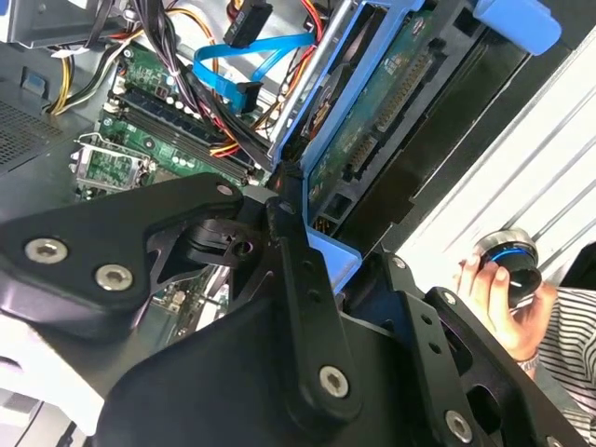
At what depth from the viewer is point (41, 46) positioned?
21.3 centimetres

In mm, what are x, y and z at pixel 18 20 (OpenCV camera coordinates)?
(-148, -108, 195)

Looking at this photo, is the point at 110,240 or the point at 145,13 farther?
the point at 145,13

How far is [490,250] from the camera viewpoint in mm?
416

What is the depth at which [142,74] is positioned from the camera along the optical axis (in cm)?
33.8

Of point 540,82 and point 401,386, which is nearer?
point 401,386

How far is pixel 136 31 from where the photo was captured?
0.30 metres

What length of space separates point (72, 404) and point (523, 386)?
97 mm

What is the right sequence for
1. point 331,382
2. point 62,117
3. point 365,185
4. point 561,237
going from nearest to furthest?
point 331,382
point 365,185
point 62,117
point 561,237

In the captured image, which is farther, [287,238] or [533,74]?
[533,74]

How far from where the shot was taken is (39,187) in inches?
12.89

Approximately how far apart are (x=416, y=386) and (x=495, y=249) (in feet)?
1.30

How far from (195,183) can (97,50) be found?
314mm

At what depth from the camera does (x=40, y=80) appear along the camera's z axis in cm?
35.2

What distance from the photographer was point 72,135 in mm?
340

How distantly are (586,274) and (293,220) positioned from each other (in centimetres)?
76.9

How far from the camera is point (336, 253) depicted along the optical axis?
4.61 inches

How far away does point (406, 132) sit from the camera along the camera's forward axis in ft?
0.36

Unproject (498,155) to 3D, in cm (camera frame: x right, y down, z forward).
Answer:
(21.1, -6.9, 38.1)

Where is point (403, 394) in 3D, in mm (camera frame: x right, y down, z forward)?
(22, 35, 75)

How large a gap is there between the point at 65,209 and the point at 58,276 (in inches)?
0.74

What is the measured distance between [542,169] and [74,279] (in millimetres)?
445

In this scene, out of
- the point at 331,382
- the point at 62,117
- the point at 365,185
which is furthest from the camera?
the point at 62,117
